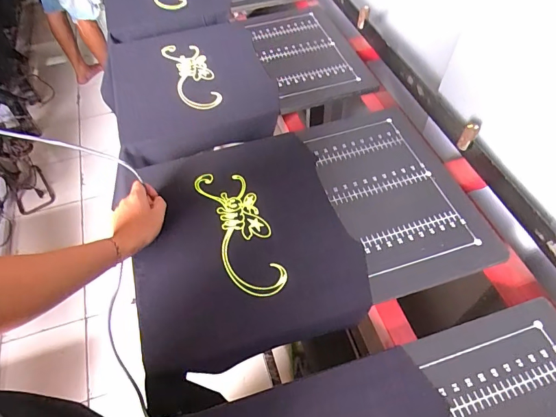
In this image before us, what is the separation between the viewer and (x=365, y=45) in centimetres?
112.3

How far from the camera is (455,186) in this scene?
0.768m

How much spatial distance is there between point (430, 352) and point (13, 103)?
264.5 centimetres

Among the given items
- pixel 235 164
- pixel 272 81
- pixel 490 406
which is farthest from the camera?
pixel 272 81

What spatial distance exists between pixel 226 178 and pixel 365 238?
0.986 feet

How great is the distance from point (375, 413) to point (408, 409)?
4.4cm

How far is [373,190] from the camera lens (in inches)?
29.29

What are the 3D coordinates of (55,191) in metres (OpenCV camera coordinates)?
(-1.250, -0.094, 2.195)

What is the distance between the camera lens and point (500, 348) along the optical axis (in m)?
0.559

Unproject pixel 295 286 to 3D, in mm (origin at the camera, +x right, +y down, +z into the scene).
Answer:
(29, 126, 634)

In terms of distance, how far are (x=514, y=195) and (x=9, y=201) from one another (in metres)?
2.256

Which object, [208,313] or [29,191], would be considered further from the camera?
[29,191]

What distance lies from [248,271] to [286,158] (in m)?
0.267

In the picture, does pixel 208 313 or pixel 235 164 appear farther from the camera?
pixel 235 164

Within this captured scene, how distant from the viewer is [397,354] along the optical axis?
55.9 cm

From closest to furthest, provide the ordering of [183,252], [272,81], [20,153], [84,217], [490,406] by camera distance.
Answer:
[490,406]
[183,252]
[272,81]
[84,217]
[20,153]

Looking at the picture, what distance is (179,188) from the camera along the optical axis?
2.508ft

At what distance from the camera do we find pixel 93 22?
2.445m

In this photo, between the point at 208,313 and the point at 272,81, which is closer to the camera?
the point at 208,313

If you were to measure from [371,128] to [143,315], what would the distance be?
584 mm

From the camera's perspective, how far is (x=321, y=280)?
2.093 ft

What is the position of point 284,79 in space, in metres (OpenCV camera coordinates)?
(0.015, -0.319, 0.972)

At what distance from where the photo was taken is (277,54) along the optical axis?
3.551 ft
